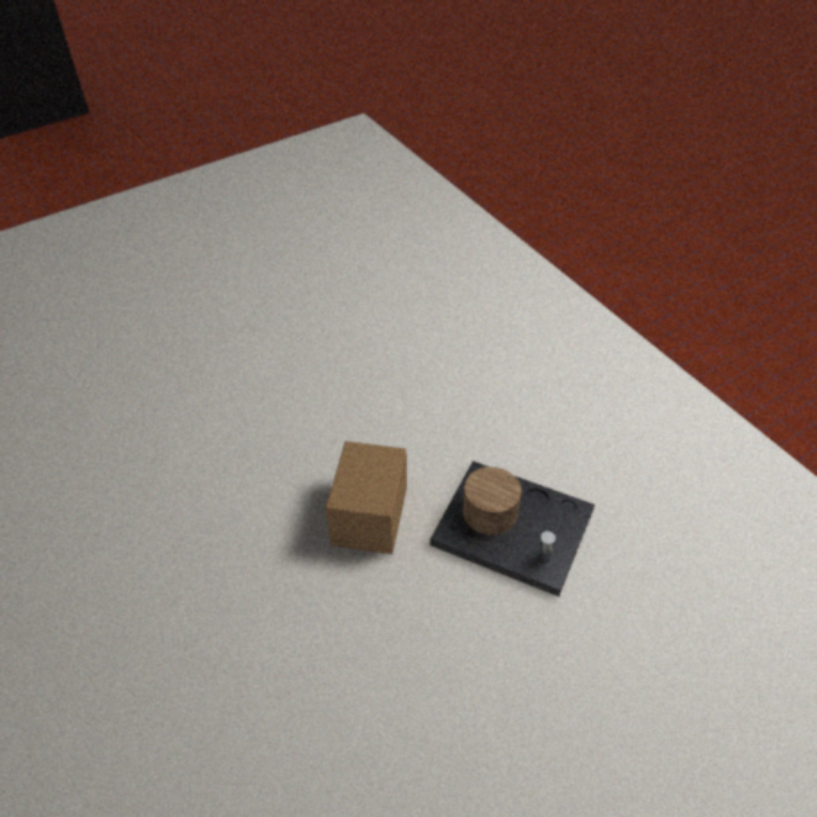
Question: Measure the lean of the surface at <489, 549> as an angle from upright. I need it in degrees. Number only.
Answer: 90

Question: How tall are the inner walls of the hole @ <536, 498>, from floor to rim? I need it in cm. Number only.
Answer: 0.4

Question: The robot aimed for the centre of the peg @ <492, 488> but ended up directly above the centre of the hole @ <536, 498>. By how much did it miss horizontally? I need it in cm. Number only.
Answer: 4.3

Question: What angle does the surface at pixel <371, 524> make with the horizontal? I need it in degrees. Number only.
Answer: 90

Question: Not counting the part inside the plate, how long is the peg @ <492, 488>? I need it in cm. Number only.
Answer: 3.3

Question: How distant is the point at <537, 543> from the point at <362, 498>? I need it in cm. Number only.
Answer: 15.3

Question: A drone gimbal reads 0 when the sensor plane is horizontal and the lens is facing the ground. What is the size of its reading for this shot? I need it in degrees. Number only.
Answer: 42

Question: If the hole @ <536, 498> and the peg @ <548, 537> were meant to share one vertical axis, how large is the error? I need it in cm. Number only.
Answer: 6.0

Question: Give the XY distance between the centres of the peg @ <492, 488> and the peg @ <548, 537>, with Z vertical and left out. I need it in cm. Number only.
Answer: 6.2

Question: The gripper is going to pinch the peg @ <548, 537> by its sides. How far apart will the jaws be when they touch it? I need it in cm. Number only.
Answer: 1.1

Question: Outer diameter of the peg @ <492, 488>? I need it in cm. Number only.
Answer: 4.7

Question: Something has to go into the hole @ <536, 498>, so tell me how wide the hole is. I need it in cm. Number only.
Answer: 2.3

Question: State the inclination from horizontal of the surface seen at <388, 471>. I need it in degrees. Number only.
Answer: 0

